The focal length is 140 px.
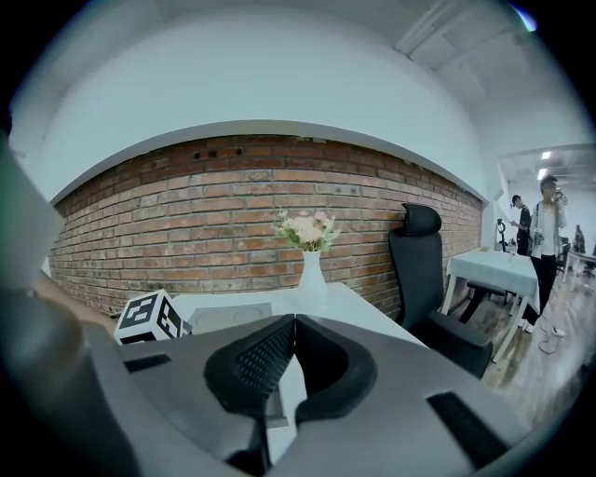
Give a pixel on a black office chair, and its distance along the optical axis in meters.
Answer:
(424, 280), 0.572 meters

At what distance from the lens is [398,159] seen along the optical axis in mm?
661

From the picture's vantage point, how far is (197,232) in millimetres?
513

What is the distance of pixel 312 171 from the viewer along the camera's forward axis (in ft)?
1.90

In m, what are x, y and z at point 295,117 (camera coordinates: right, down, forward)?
(-0.009, -0.448, 0.413)

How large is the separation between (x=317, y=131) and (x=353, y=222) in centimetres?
42.8

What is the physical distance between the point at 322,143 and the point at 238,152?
0.38m

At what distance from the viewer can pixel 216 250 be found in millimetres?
536

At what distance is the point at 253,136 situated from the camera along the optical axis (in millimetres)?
508

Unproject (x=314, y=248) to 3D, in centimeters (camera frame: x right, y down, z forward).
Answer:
(4.8, 2.0, 41.3)

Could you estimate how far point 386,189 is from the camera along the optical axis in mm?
662

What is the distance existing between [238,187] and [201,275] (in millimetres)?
406

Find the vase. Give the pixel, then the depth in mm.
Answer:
(312, 271), 427 mm

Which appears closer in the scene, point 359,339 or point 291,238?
point 359,339

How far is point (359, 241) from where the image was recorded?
661 millimetres

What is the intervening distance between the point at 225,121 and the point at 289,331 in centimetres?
61.0

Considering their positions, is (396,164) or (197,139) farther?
(396,164)

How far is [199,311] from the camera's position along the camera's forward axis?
0.34 meters
